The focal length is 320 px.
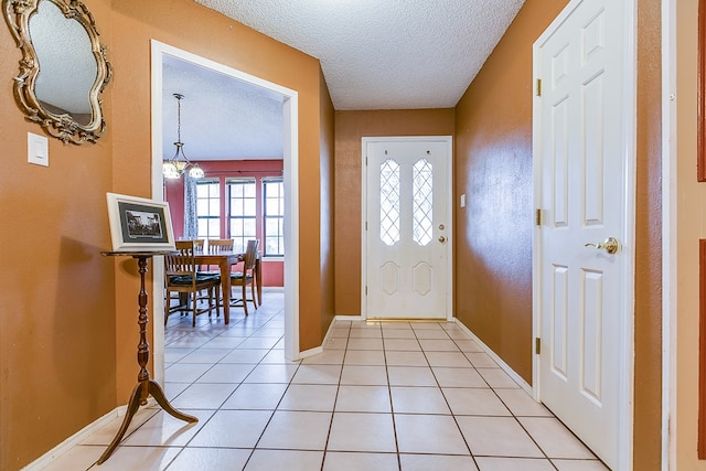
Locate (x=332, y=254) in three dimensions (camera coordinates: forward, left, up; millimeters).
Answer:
(3584, 228, -209)

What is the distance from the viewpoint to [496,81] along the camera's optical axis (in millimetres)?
2453

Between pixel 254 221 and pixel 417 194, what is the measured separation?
372 centimetres

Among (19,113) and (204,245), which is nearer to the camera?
(19,113)

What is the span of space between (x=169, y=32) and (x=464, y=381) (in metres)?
2.84

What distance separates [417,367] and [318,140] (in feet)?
6.37

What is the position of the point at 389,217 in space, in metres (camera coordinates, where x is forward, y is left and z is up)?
(3.77, -0.43, 0.21)

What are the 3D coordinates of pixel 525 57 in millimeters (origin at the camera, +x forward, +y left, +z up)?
(1999, -1075, 1106)

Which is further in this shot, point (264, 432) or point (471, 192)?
point (471, 192)

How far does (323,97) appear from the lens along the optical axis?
2.95 metres

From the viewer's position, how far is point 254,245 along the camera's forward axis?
169 inches

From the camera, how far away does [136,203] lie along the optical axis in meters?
1.52

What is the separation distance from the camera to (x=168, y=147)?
18.1 ft

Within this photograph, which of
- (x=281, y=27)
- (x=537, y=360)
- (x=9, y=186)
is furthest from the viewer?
(x=281, y=27)

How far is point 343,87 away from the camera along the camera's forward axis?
10.5 ft

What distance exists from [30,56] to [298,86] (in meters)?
1.60

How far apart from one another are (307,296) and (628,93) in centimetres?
222

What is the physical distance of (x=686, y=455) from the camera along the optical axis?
1.02m

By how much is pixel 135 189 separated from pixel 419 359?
2.25 metres

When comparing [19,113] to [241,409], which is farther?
[241,409]

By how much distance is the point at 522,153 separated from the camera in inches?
80.5

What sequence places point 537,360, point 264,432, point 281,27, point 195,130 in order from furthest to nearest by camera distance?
point 195,130 → point 281,27 → point 537,360 → point 264,432

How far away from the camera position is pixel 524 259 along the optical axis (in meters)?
2.02
